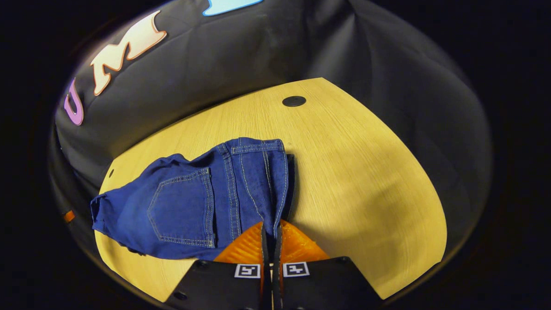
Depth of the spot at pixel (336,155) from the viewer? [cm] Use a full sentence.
Seen from the camera, the spot at pixel (336,155) lies at a depth of 19.9 centimeters.
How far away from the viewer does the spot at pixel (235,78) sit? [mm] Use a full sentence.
The spot at pixel (235,78) has a depth from the camera of 365 millimeters.
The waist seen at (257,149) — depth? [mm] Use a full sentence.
Along the camera's viewing axis, the waist seen at (257,149) is 195 millimeters out.
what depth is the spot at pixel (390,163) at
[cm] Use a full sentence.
In camera coordinates, the spot at pixel (390,163) has a depth of 16.9 centimeters.
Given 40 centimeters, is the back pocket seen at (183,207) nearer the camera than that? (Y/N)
Y
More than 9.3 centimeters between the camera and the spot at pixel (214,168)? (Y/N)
Y
